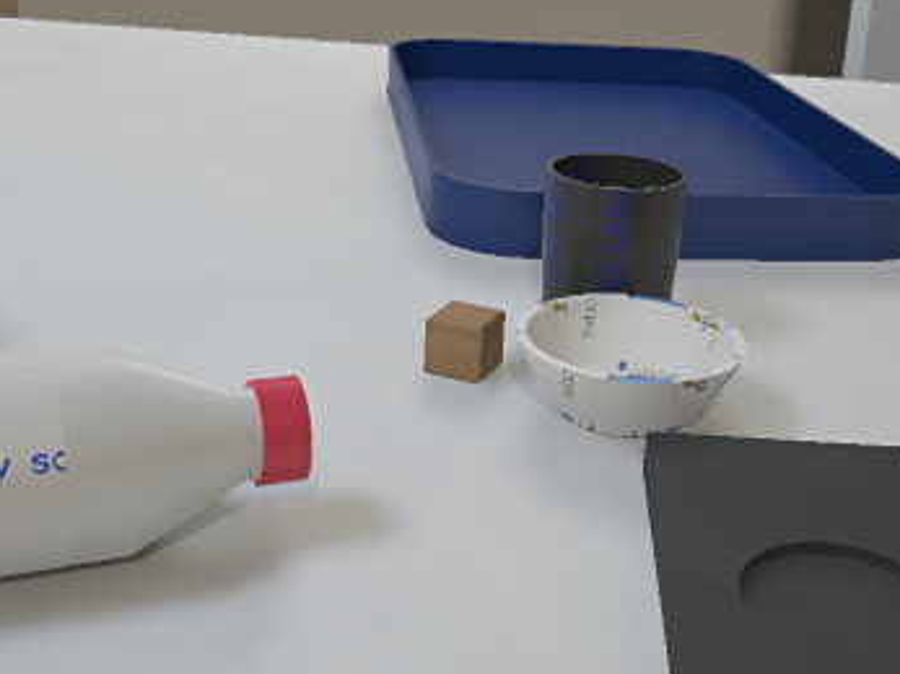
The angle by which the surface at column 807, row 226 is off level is 90 degrees.
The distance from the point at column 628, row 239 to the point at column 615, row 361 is 0.05 meters.
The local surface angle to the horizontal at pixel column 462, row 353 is 90 degrees.
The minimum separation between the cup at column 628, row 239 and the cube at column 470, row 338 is 0.03 meters.
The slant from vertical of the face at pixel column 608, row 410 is 32 degrees.
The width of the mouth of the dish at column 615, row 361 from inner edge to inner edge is 0.07 meters.
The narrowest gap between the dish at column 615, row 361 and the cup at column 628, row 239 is 0.01 meters.
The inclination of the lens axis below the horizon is 22 degrees.
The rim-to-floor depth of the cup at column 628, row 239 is 0.06 meters.
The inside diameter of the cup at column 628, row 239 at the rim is 0.05 meters.
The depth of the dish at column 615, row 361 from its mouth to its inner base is 0.02 meters.
